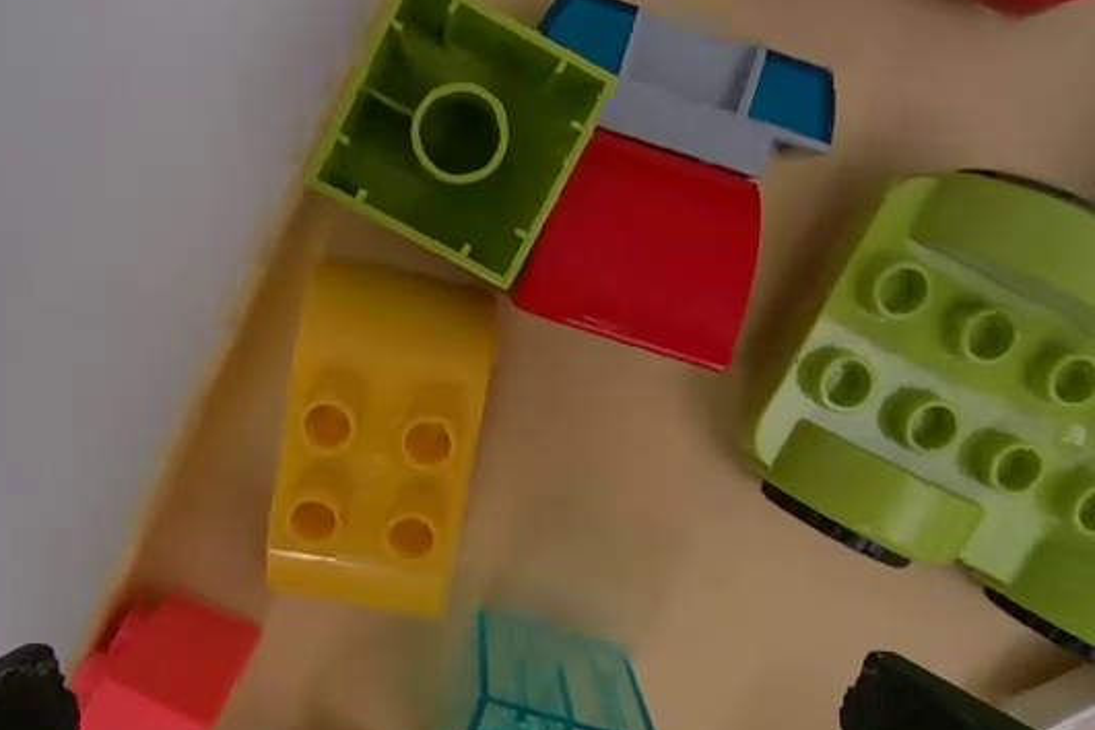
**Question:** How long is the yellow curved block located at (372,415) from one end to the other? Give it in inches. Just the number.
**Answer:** 2.3

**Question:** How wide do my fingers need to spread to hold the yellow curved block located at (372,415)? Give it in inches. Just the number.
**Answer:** 1.2

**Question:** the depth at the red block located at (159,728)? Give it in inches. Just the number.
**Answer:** 5.3

